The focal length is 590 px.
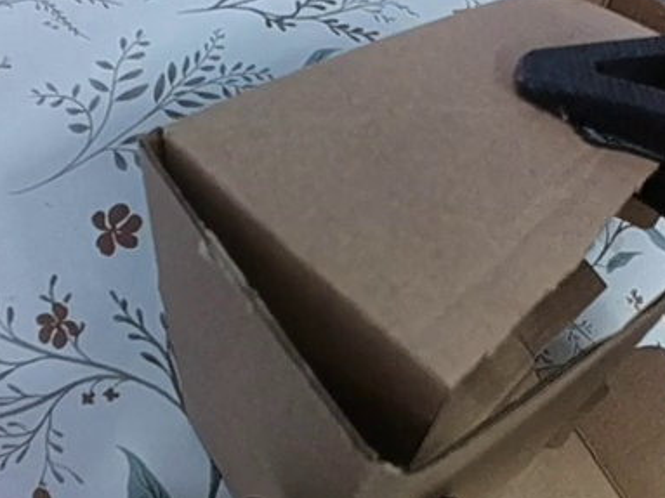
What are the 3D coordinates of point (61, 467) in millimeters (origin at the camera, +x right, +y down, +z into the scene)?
(-74, 60, 143)

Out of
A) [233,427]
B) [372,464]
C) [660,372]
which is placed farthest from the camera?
[660,372]

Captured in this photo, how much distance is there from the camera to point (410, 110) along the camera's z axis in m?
0.097

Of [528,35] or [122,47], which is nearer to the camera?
[528,35]

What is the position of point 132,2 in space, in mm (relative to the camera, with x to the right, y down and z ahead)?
(-80, -97, 212)

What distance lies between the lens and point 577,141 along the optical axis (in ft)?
0.310

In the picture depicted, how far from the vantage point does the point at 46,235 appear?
0.545 ft

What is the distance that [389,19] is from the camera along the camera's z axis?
261 millimetres

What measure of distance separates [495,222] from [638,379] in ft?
0.481

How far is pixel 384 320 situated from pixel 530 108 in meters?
0.054

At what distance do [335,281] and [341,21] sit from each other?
205 millimetres

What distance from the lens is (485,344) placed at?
0.222 ft

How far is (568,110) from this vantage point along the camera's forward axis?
0.096 metres

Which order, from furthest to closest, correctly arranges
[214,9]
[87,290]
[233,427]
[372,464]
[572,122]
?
[214,9], [87,290], [233,427], [572,122], [372,464]

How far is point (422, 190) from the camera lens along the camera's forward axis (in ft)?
0.277

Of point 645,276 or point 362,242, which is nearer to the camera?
point 362,242

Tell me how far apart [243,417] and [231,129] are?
53 mm

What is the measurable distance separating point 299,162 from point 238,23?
0.165m

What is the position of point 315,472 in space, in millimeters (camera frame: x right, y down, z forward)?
(-3, 34, 85)

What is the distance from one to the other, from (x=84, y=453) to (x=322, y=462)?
0.097 meters

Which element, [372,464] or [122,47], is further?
[122,47]

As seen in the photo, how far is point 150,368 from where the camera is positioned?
0.535 ft

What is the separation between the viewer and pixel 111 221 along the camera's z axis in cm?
17.6
